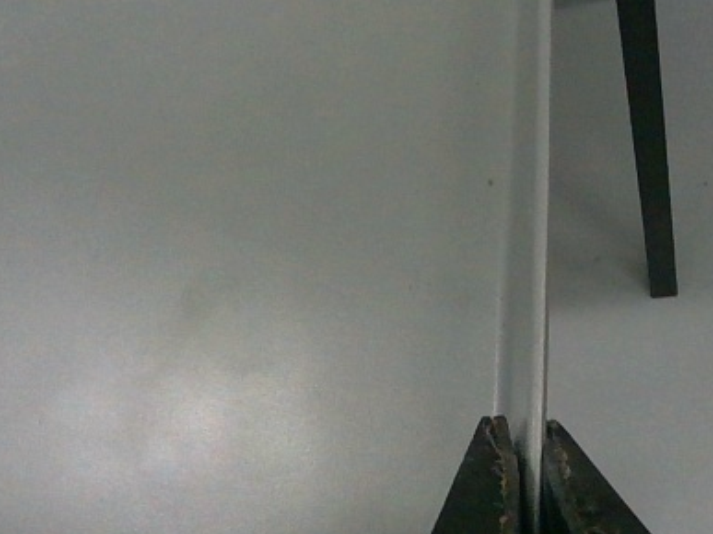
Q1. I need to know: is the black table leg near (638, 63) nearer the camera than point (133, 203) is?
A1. no

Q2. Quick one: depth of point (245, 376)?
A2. approx. 12.5 centimetres

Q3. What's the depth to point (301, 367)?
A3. approx. 12.2 centimetres

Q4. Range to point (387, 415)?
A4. approx. 11.3 centimetres

